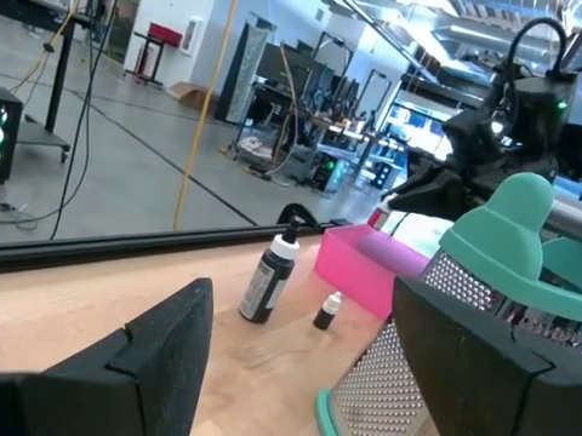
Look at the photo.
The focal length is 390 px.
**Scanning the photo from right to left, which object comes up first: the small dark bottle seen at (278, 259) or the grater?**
the grater

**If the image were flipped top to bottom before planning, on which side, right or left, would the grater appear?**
right

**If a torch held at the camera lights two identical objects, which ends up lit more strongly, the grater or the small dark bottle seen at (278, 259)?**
the grater

